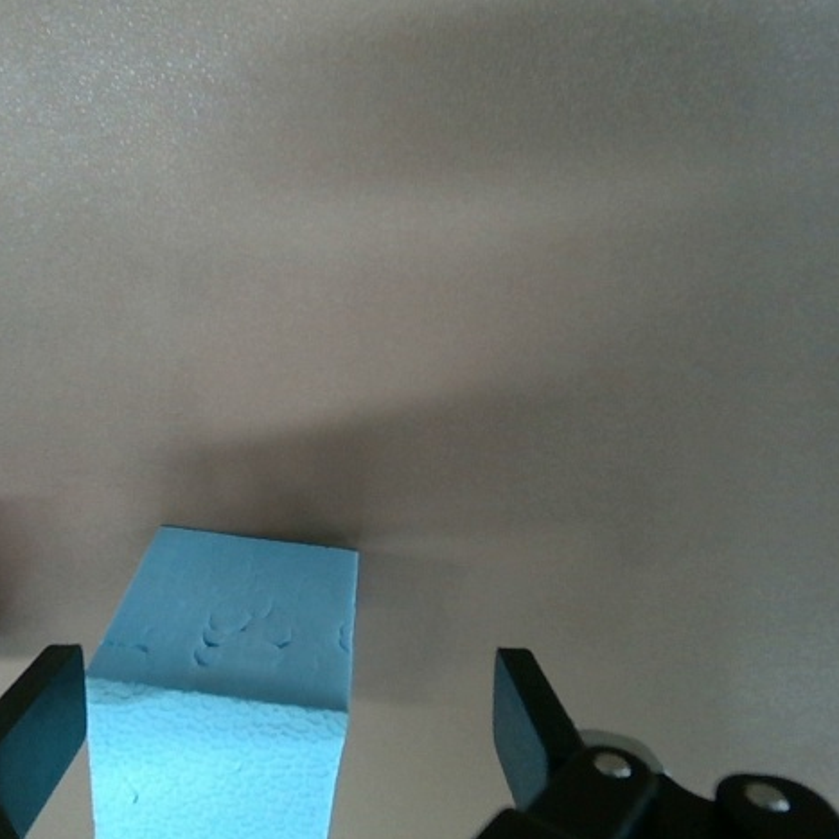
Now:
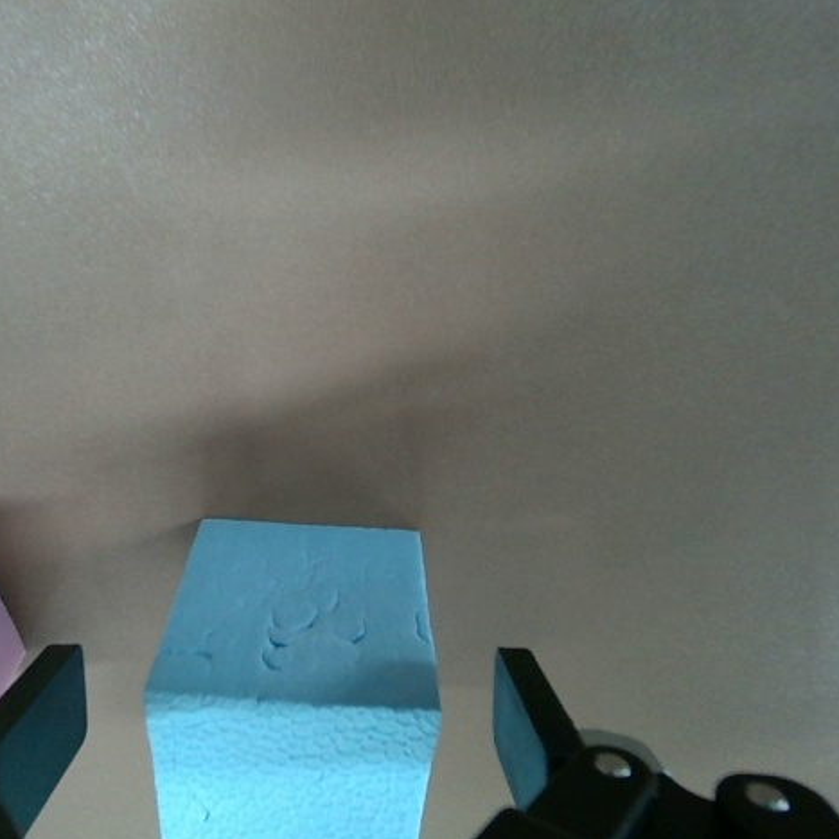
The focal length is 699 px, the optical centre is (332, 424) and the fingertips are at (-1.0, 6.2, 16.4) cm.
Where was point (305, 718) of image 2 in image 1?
[225, 711]
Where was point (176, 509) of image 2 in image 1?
[137, 515]
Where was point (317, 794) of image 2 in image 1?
[235, 785]
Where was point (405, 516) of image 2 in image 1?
[346, 537]
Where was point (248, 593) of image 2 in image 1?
[191, 596]
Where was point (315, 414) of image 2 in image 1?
[267, 438]
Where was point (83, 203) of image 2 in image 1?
[66, 236]
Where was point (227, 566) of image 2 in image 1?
[175, 571]
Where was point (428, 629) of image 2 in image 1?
[349, 640]
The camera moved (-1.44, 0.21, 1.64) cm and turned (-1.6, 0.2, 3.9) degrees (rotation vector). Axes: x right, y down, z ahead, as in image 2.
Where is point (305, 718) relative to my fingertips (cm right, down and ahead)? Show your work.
In image 1: (225, 711)
Lens distortion: small
Corrected for the turn = (225, 711) rotated by (1.6, -0.2, -3.9) degrees = (243, 695)
Parallax in x = 243 - 305 = -62 px
Pixels from centre = 243 - 332 = -89 px
Depth = (focal length * move right - pixels from centre * move ahead) / parallax = (699 * (-1.44) - (-89) * 1.64) / (-62) = (-1006.56 - (-145.96)) / (-62) = -860.6 / (-62) = 13.9 cm
Right of the camera = (x - centre x) * depth / focal length = (305 - 332) * 13.9 / 699 = -0.5 cm
Down from the camera = (y - centre y) * depth / focal length = (718 - 424) * 13.9 / 699 = 5.8 cm
From the fingertips = (right, down, depth) - fingertips = (-0.5, 5.8, 13.9) - (-1.0, 6.2, 16.4) = (0.5, -0.4, -2.5) cm
If I closed now, would that point be between the fingertips? yes
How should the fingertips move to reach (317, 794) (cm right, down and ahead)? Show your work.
In image 1: (235, 785)
Lens distortion: small
Corrected for the turn = (235, 785) rotated by (1.6, -0.2, -3.9) degrees = (258, 767)
Parallax in x = 258 - 317 = -59 px
Pixels from centre = 258 - 332 = -74 px
Depth = (focal length * move right - pixels from centre * move ahead) / parallax = (699 * (-1.44) - (-74) * 1.64) / (-59) = (-1006.56 - (-121.36)) / (-59) = -885.2 / (-59) = 15.0 cm
Right of the camera = (x - centre x) * depth / focal length = (317 - 332) * 15.0 / 699 = -0.3 cm
Down from the camera = (y - centre y) * depth / focal length = (794 - 424) * 15.0 / 699 = 7.9 cm
From the fingertips = (right, down, depth) - fingertips = (-0.3, 7.9, 15.0) - (-1.0, 6.2, 16.4) = (0.7, 1.7, -1.4) cm
If I closed now, would that point be between the fingertips? maybe
